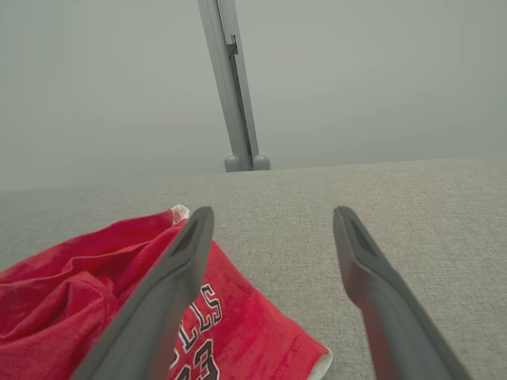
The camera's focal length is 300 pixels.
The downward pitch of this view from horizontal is 30°.
